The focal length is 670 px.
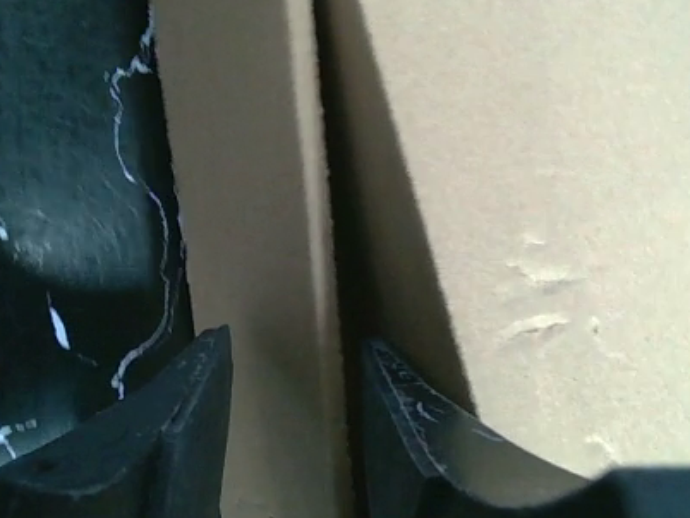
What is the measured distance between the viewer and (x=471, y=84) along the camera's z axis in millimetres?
134

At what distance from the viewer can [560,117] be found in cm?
14.9

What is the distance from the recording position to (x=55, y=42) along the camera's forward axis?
0.157m

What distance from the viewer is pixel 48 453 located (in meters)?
0.077

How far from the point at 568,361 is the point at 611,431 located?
0.78 inches

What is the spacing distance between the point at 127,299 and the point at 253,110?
2.64 inches

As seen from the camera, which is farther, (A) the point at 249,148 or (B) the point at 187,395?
(A) the point at 249,148

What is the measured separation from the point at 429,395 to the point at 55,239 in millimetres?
104

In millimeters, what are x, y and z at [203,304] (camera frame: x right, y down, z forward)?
(-35, 11, 165)

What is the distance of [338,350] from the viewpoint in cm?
13.1

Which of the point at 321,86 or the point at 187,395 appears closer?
the point at 187,395

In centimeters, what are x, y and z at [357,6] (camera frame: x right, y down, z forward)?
(0.2, -4.6, 12.1)

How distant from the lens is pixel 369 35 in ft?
0.397

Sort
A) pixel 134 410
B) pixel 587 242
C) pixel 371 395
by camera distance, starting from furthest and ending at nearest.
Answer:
pixel 587 242 → pixel 371 395 → pixel 134 410

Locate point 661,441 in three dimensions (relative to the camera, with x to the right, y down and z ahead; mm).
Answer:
(71, 41, 155)

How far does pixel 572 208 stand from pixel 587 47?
0.131ft

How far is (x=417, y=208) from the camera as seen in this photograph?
0.123 metres

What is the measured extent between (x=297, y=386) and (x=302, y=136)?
0.165ft

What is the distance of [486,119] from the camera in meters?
0.135

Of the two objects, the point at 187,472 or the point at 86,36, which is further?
the point at 86,36

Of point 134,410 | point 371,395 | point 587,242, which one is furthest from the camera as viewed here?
point 587,242

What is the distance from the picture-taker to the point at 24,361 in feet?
0.515

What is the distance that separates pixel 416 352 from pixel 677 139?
0.315ft
